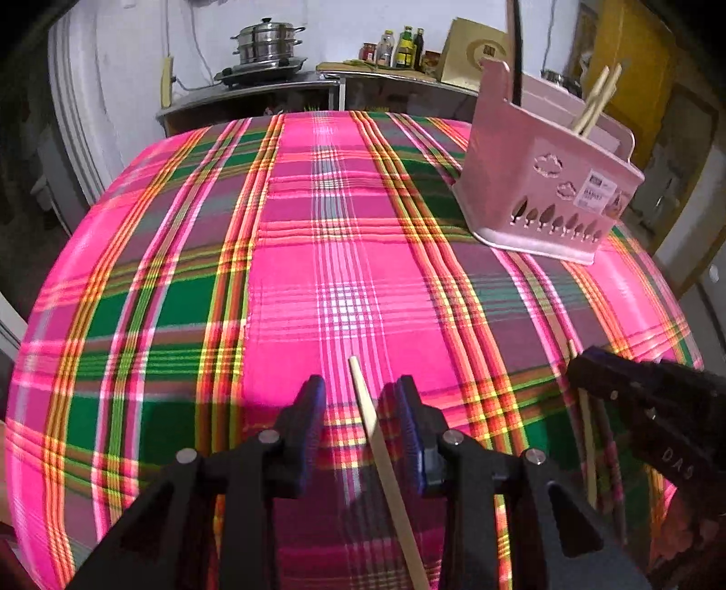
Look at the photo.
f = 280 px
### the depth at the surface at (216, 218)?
Approximately 7.6 inches.

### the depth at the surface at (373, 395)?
Approximately 4.9 inches.

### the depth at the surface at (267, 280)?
Approximately 6.3 inches.

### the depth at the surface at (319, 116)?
Approximately 14.2 inches.

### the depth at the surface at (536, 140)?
Approximately 4.8 inches.

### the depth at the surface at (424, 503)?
Approximately 3.8 inches.

